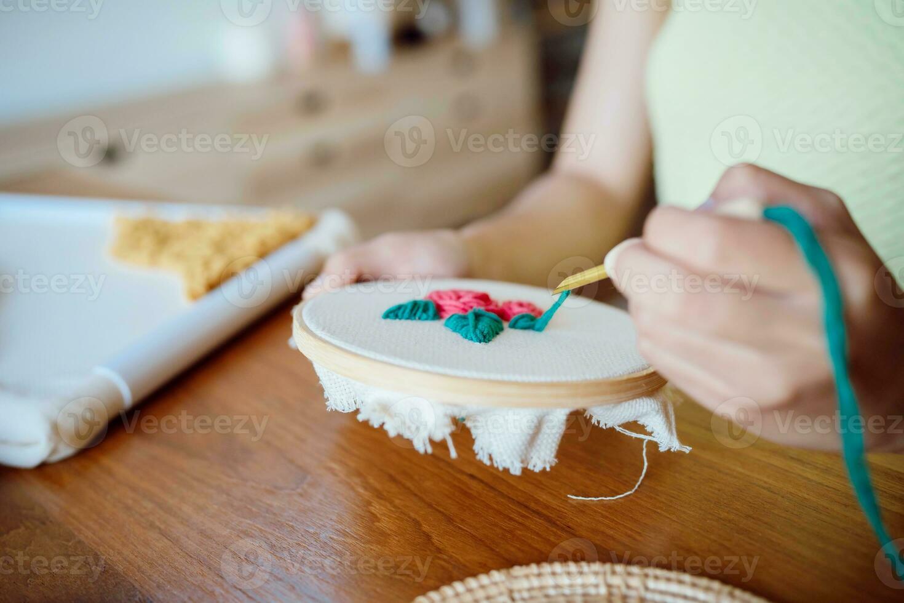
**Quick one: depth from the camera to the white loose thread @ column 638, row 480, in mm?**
Approx. 435 millimeters.

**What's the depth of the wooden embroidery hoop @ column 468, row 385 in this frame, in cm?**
Approx. 37.7 centimeters.

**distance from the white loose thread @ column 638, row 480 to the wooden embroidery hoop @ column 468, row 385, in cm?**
Approx. 12.5 centimeters.

